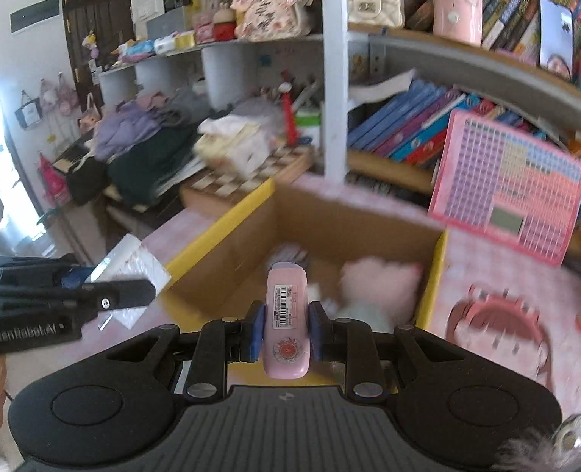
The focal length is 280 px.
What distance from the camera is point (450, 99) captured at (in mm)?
443

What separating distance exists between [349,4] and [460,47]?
20.7 cm

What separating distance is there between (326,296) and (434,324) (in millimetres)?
154

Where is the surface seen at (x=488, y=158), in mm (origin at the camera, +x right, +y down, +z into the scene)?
(359, -142, 409)

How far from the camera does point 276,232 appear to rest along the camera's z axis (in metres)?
0.43

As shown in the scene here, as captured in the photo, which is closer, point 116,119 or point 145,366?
point 145,366

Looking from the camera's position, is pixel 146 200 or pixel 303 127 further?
pixel 303 127

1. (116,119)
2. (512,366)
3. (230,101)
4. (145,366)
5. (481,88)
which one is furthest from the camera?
(230,101)

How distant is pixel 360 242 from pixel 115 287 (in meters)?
0.29

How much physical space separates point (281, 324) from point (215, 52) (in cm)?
81.7

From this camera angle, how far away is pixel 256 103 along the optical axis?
0.64 meters

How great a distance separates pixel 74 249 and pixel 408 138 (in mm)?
1210

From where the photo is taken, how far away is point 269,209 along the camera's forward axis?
39.4cm

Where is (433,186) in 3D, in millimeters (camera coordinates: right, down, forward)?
(287, -100, 511)

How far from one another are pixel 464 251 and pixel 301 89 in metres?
0.54

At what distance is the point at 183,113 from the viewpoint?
577 millimetres

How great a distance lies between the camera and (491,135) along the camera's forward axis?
0.40 meters

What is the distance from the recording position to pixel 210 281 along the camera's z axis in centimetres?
32.6

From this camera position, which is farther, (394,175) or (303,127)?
(303,127)

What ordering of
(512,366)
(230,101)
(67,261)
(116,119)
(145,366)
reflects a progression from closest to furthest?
(145,366)
(67,261)
(512,366)
(116,119)
(230,101)

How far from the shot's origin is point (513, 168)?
0.39 metres

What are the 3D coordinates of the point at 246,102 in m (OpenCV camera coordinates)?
(-0.110, -0.335, 0.651)

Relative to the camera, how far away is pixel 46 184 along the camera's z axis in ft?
2.42
